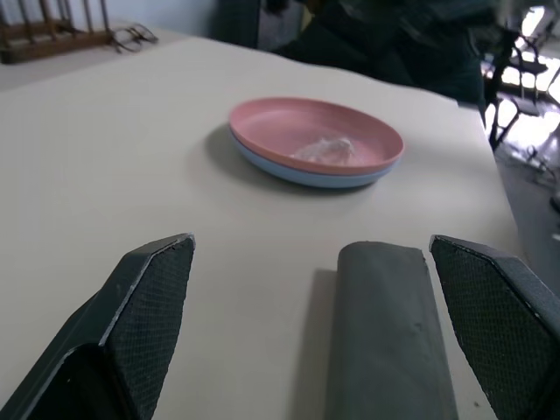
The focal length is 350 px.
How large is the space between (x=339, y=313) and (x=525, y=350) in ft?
0.447

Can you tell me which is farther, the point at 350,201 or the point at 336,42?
the point at 336,42

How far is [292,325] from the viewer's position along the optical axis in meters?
0.205

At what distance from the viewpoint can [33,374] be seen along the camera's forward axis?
54 mm

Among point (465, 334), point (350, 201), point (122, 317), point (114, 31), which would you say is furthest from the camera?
point (114, 31)

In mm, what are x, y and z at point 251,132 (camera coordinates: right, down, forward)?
(-32, -88, 378)

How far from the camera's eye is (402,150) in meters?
0.354

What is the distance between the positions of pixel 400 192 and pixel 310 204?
0.102 metres

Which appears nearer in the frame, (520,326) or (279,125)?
(520,326)

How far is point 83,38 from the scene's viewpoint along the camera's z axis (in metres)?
0.591

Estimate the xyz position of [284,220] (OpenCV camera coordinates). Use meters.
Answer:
(0.003, 0.006, 0.284)

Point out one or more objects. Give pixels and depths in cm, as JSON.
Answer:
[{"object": "light blue plate", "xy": [297, 172], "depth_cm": 30.0}]

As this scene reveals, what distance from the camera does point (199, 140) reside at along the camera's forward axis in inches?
14.62

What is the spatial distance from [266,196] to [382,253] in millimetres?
123

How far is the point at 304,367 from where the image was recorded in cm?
18.5

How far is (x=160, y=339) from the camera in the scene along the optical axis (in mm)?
75

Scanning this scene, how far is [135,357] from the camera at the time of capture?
0.211 feet
